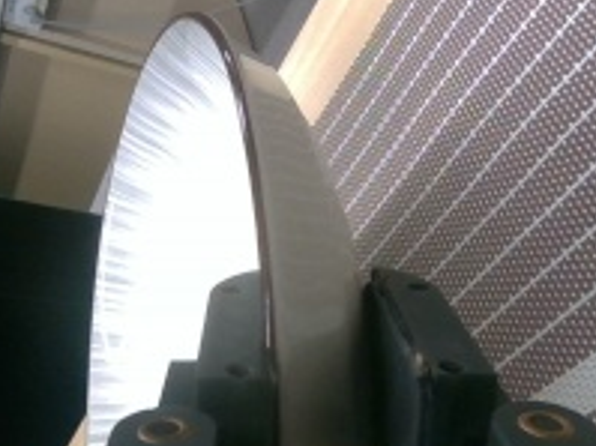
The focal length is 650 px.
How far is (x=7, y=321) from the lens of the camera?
137.6 cm

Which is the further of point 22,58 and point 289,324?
point 22,58

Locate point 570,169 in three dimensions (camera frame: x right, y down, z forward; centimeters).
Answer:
(6.9, -1.3, 17.1)

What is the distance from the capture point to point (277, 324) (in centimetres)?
8.1

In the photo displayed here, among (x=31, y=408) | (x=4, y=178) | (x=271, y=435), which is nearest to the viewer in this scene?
(x=271, y=435)

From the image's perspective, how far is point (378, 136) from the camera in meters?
0.243

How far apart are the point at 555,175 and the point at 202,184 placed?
0.101 m

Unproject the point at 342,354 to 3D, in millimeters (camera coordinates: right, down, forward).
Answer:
(6, 18, 88)

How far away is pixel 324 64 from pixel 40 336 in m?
1.303

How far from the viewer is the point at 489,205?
0.192 meters

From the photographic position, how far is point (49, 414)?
1391 millimetres

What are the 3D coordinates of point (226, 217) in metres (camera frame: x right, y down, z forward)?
(-0.022, -0.002, 0.201)

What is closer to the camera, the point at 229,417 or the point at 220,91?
the point at 229,417

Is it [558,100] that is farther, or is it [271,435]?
[558,100]

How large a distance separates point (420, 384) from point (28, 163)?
174.9cm

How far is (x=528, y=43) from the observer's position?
190 millimetres

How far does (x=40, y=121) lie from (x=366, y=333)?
165.4 cm

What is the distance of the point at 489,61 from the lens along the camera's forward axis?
0.202 metres

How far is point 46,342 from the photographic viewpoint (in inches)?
55.44

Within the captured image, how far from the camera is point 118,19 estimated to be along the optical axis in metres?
1.504

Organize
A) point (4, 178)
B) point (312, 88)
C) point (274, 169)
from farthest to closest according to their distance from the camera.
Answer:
point (4, 178)
point (312, 88)
point (274, 169)

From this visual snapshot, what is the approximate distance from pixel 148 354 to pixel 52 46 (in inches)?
55.67
